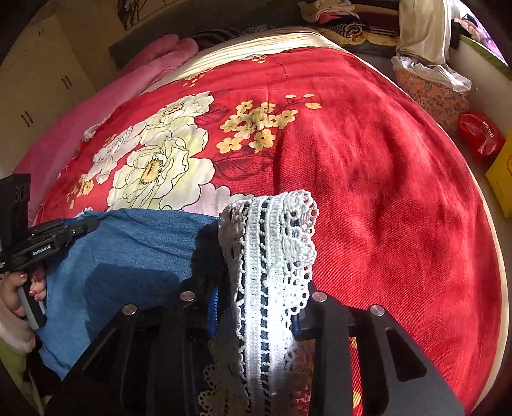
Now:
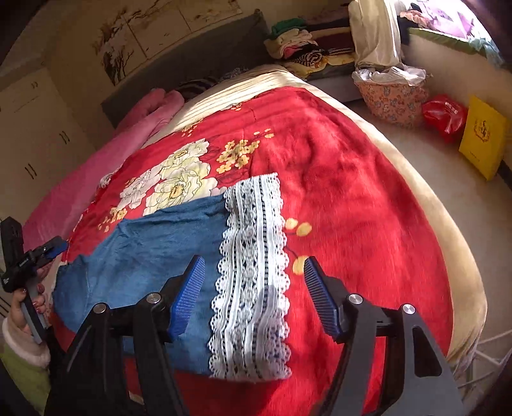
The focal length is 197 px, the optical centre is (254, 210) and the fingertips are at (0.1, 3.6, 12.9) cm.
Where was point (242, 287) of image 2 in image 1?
out of view
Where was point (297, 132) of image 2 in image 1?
[363, 114]
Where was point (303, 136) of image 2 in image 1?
[376, 124]
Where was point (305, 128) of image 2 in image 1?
[377, 111]
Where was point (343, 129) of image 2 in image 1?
[430, 133]
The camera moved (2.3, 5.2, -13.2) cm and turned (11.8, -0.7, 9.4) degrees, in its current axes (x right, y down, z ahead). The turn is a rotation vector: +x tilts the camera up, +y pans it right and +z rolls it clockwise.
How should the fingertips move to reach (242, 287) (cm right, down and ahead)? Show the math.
In image 1: out of view, so can't triangulate
Depth by eye ≈ 16.6 cm
Right of the camera ≈ -1.1 cm
Down from the camera ≈ 6.9 cm
Offset = (right, down, depth) − fingertips = (-1.1, 6.9, 16.6) − (0.1, 3.6, 12.9) = (-1.2, 3.3, 3.7) cm
Would the fingertips close on that exact spot? no
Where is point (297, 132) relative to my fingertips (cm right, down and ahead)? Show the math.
In image 1: (363, 114)
Lens distortion: too large to triangulate
Depth by eye ≈ 29.8 cm
Right of the camera ≈ 7.0 cm
Down from the camera ≈ -12.7 cm
Offset = (right, down, depth) − fingertips = (7.0, -12.7, 29.8) − (0.1, 3.6, 12.9) = (6.9, -16.3, 16.9) cm
Would the fingertips close on that exact spot? no
